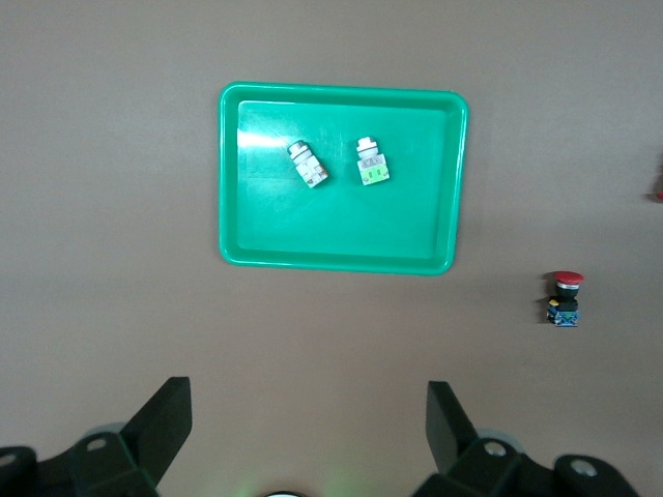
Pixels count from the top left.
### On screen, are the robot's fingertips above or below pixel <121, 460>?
Above.

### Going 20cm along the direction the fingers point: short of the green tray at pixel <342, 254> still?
Yes.

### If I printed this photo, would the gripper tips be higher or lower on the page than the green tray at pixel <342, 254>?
Lower.

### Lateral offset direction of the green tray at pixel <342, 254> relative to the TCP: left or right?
right

